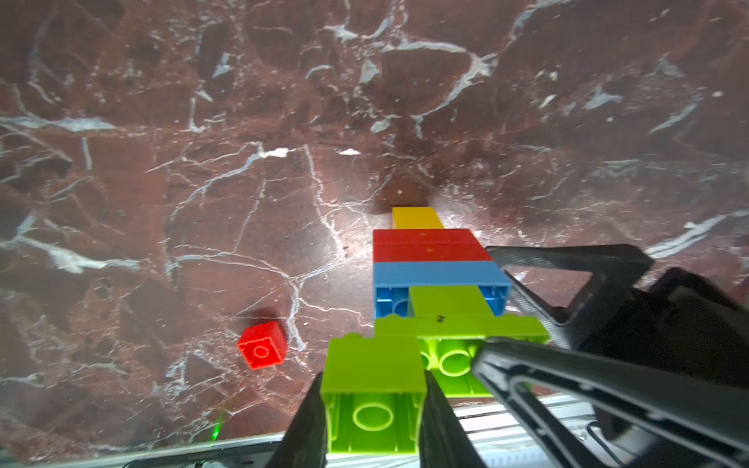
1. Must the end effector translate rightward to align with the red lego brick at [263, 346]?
nope
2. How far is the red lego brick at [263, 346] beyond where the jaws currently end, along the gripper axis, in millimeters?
106 mm
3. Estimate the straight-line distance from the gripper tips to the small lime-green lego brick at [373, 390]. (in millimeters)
19 mm
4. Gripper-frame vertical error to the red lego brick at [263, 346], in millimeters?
down 104 mm
